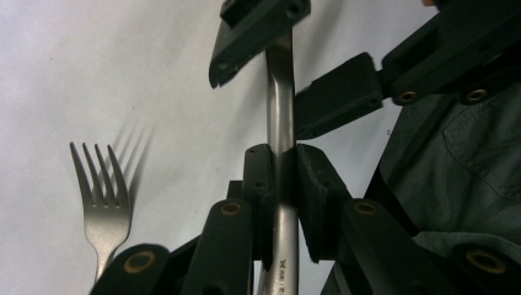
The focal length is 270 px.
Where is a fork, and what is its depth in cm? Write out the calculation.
Position in the image: (107, 212)
Opposite edges: (84, 211), (130, 204)
Apparent size = √((130 − 84)² + (211 − 204)²) = 47 px
Actual size ≈ 2.4 cm
Depth = focal length × actual size / apparent size = 270 × 2.4 / 47 = 13.8 cm
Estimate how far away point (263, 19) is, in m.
0.09
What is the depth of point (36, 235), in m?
0.14
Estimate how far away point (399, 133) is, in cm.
23.4
